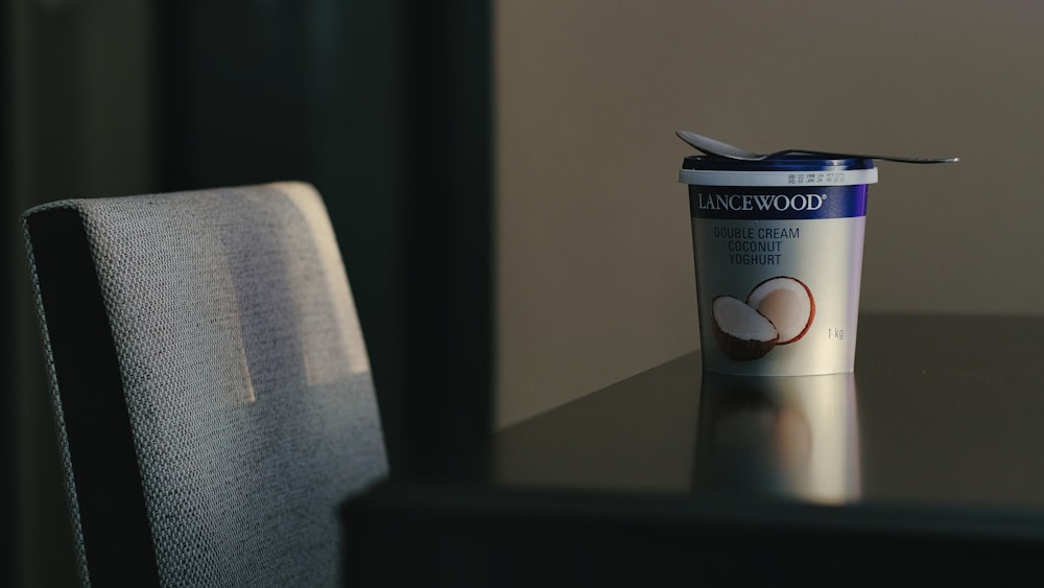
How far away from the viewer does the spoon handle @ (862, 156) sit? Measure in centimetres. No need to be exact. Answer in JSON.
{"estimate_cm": 110}

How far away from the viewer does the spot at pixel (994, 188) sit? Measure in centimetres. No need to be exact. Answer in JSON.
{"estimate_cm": 153}

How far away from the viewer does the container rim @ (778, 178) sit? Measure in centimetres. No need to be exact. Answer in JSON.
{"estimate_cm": 109}

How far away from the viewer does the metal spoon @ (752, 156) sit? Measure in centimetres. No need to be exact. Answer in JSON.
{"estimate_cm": 112}

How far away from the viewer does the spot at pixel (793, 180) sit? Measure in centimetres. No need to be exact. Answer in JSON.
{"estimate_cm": 109}

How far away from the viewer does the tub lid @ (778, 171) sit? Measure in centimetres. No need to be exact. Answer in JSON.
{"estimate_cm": 109}

